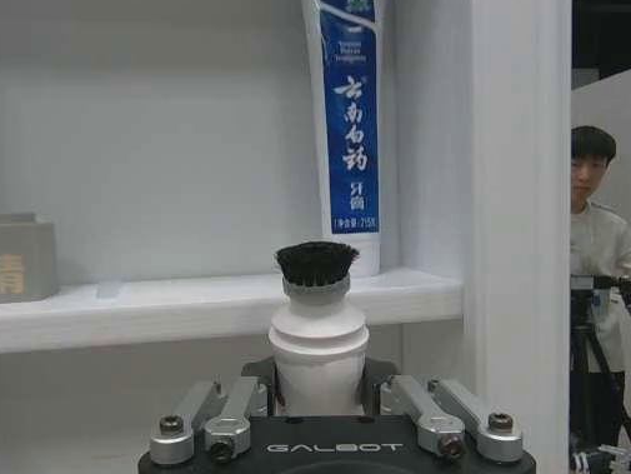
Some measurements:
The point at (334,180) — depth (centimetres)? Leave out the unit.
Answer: 28.6
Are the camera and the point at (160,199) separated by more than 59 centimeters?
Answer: No
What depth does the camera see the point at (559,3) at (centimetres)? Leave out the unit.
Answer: 23.4
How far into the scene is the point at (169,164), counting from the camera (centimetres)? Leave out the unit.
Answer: 31.3
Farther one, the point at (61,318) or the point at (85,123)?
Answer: point at (85,123)
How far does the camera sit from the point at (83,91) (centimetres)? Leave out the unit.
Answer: 30.1
